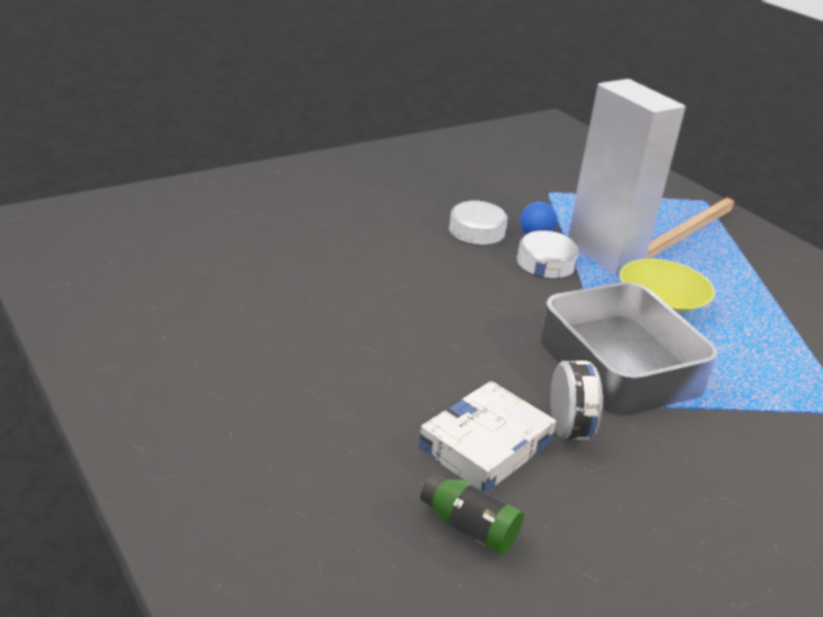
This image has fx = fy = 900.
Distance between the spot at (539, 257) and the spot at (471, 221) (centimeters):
13 cm
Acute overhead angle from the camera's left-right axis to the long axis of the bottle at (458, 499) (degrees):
35°
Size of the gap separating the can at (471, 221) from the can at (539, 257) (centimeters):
4 cm
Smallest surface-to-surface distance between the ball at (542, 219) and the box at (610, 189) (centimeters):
2 cm
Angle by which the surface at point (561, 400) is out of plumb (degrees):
0°
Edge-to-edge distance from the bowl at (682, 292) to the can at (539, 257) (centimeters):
7 cm
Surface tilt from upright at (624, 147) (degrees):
0°
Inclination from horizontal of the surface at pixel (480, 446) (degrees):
0°
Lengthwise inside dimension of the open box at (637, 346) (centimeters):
17 cm
